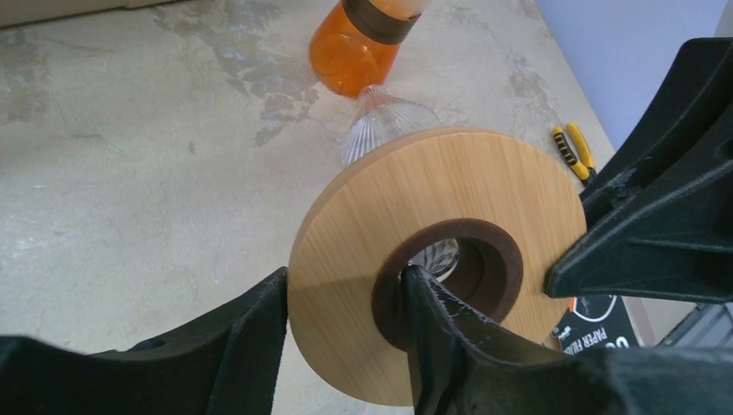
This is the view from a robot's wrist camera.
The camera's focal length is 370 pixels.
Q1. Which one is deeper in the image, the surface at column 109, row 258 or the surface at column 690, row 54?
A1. The surface at column 109, row 258.

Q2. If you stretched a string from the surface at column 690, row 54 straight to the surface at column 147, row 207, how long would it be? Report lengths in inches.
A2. 13.1 in.

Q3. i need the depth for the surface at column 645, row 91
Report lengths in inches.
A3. 24.0 in.

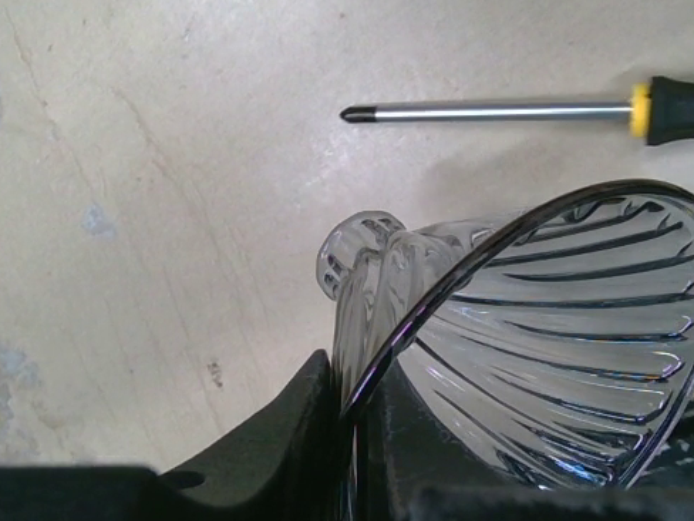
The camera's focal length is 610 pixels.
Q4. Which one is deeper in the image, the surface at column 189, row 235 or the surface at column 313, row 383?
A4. The surface at column 189, row 235.

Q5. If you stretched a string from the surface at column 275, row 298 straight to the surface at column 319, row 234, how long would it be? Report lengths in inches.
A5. 1.5 in.

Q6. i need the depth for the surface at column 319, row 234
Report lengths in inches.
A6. 9.8 in.

